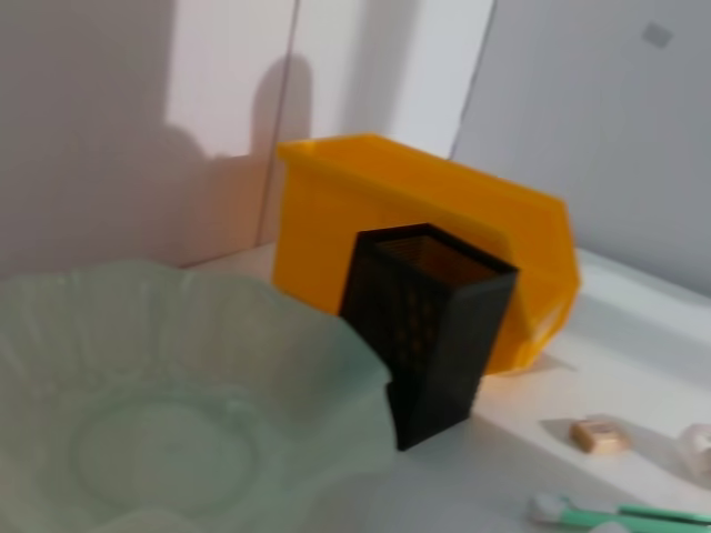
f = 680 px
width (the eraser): 3.5 cm
